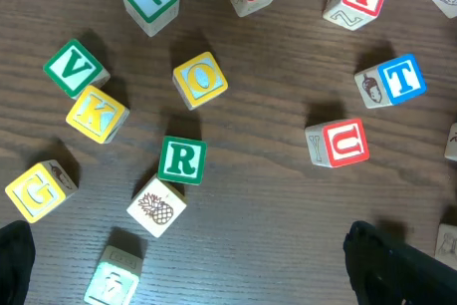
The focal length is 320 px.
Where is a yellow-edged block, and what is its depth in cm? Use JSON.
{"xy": [200, 82], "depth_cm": 22.4}
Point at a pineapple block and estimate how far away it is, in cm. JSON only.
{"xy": [158, 203], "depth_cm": 21.8}
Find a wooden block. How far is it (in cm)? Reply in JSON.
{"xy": [43, 186], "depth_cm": 21.4}
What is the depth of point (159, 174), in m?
0.219
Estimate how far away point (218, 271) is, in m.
0.250
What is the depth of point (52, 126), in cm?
24.6
